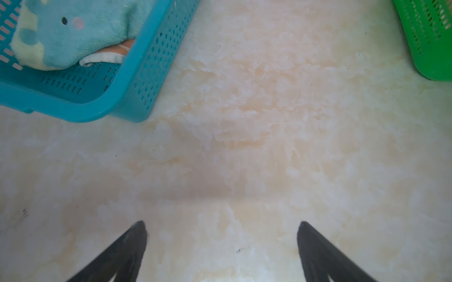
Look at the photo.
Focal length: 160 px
Question: Is the light-blue whale towel at <73, 36> closer to the image's right edge than to its left edge?
Answer: no

Question: If air were blown at the light-blue whale towel at <73, 36> from the photo's middle outward, which way would the light-blue whale towel at <73, 36> be pushed, right or left?
Answer: left

